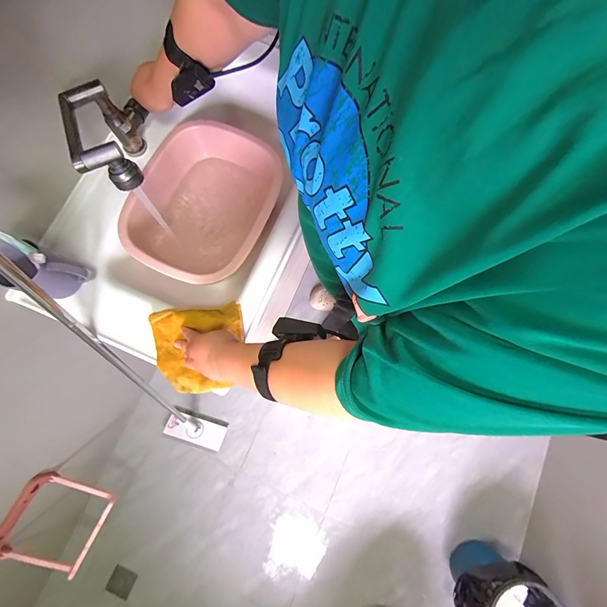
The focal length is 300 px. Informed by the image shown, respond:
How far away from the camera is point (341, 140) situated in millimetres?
208

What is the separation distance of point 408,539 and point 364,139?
58.83 inches

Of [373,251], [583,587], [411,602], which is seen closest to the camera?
[373,251]

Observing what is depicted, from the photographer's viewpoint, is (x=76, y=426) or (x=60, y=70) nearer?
(x=60, y=70)

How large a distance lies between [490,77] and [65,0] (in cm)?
69.8

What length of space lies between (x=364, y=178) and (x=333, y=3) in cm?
11.1

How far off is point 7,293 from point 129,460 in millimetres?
985

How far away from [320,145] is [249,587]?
154.7cm

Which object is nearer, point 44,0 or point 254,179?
point 44,0

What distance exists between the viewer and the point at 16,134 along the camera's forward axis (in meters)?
0.494

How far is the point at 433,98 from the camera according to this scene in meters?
0.146

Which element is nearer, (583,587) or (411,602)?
(583,587)

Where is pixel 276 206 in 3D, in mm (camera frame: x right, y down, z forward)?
(-60, -212, 662)

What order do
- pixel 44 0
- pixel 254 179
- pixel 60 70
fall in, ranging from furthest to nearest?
pixel 254 179
pixel 60 70
pixel 44 0

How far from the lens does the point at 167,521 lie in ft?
4.025

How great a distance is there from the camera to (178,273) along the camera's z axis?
23.54 inches

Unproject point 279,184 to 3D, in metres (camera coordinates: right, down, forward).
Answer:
(-0.052, -0.259, 0.658)

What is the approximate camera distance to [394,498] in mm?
1239

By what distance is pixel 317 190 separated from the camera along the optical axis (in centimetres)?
23.6

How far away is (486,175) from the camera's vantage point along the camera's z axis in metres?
0.135

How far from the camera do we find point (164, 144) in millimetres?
672

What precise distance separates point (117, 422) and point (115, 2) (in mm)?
1283

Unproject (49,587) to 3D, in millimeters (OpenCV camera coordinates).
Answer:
(-924, 1034, 1103)
